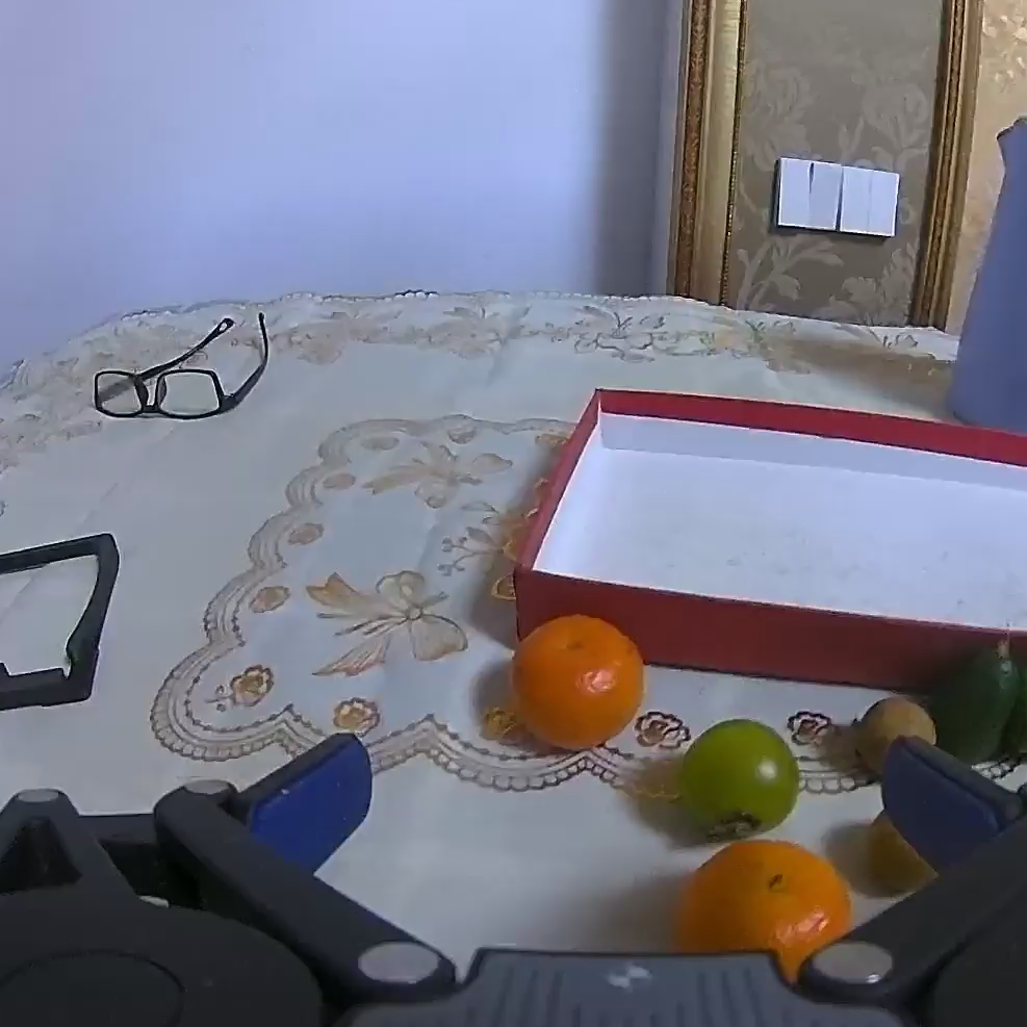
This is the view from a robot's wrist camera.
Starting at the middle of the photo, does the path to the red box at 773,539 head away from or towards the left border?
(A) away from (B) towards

(A)

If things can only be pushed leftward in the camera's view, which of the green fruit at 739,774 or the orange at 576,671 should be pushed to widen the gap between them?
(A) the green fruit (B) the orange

(B)

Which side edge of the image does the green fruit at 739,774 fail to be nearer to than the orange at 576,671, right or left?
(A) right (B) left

(B)

